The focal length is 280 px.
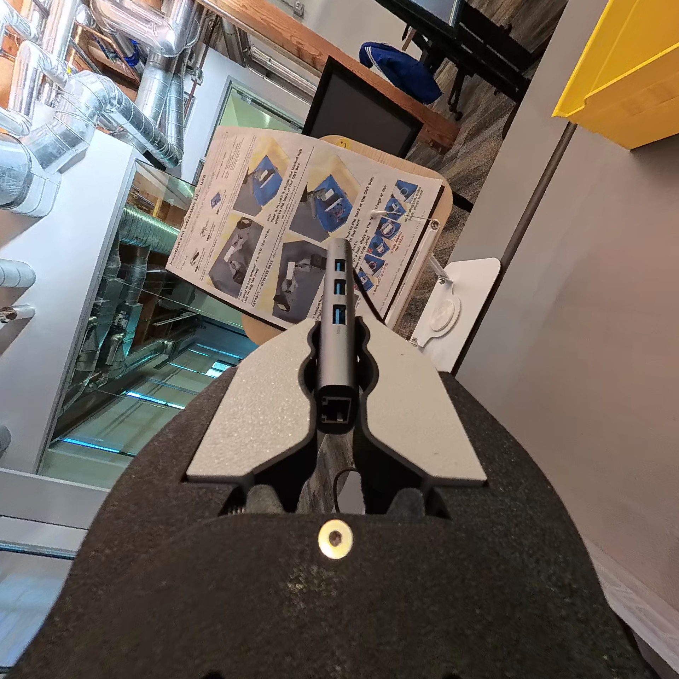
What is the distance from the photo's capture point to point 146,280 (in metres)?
4.736

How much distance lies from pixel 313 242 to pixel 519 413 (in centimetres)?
35.8

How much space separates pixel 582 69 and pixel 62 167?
313.2 centimetres

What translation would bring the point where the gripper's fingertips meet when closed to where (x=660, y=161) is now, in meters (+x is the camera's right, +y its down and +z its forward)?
(0.330, -0.174, 0.148)

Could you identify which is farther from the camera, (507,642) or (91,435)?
(91,435)

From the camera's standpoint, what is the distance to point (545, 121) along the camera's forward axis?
0.476 metres

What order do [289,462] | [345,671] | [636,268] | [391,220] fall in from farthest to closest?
[391,220], [636,268], [289,462], [345,671]

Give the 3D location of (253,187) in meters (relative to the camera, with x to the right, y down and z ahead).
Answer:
(-0.140, -0.246, 0.462)

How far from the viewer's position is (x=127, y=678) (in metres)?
0.036

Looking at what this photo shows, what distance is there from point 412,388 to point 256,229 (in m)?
0.440

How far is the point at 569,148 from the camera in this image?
0.407 meters

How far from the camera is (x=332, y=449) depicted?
9.049 feet

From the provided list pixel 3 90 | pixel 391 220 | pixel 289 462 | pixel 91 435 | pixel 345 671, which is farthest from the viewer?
pixel 91 435

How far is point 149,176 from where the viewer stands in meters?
2.530

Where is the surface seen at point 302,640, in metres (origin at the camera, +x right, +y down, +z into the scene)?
(-0.005, 0.041, 0.039)

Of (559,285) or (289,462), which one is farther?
(559,285)

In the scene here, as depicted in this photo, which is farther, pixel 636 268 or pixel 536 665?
pixel 636 268

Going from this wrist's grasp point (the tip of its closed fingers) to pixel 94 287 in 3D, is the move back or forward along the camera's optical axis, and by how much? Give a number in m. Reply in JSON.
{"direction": "forward", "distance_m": 2.235}

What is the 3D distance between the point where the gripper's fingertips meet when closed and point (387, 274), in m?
0.298

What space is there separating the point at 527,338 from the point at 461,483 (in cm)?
36.4

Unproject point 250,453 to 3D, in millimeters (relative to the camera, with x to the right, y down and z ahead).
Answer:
(-21, 27, 68)

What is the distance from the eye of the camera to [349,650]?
38mm

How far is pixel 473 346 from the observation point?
440mm

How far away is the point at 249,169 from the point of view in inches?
18.48

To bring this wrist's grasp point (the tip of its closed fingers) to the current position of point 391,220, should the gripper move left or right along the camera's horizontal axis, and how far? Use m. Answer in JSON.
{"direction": "right", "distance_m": 0.077}

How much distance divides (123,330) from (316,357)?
469.5 centimetres
